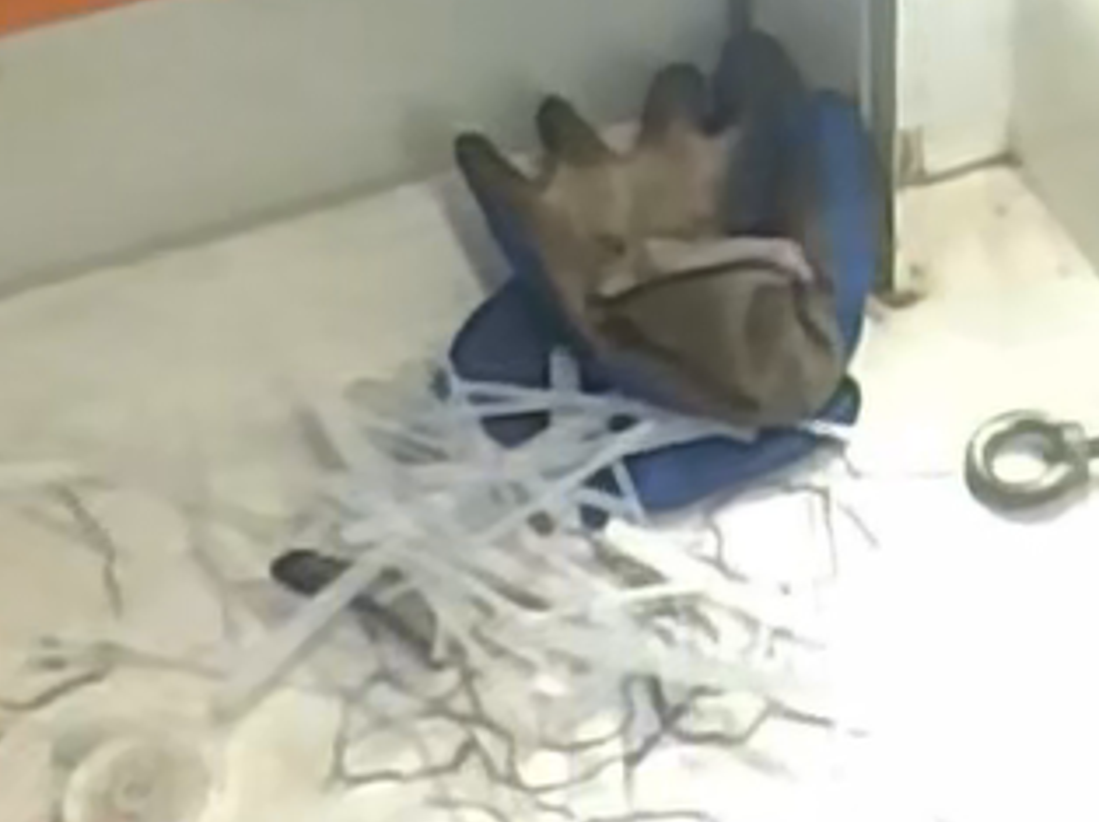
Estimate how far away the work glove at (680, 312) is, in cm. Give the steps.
Opposite edges: (668, 69), (668, 516)
Real span ≈ 14.4 cm
Span in the image = 516 − 69 = 447 px
Focal length ≈ 2240 px
Distance = focal length × real span ÷ span in the image = 2240 × 14.4 ÷ 447 = 72.2 cm
